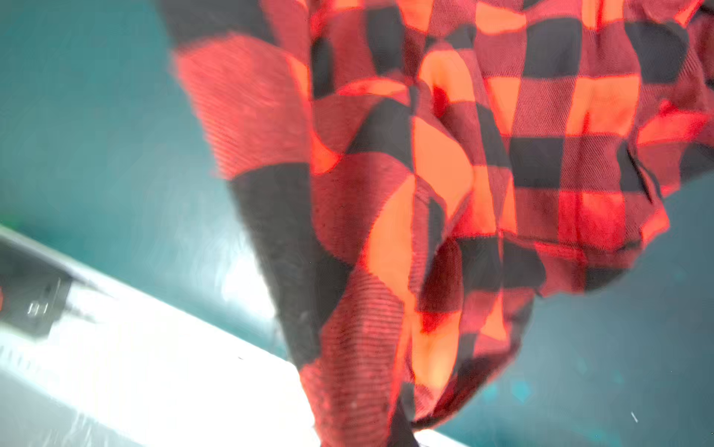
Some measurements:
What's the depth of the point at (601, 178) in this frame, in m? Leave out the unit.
0.210
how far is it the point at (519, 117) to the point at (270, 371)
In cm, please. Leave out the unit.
32.9
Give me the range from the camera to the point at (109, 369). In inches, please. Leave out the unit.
10.5
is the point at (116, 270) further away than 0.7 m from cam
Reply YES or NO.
NO
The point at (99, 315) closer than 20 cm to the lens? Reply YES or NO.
NO
